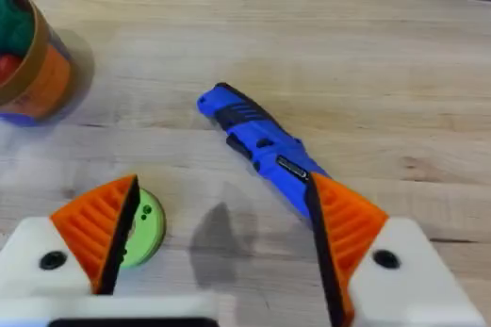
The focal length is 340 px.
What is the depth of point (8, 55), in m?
0.374
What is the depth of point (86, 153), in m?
0.410
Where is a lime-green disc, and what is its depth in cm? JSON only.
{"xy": [147, 234], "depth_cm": 35.8}
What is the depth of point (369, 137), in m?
0.375
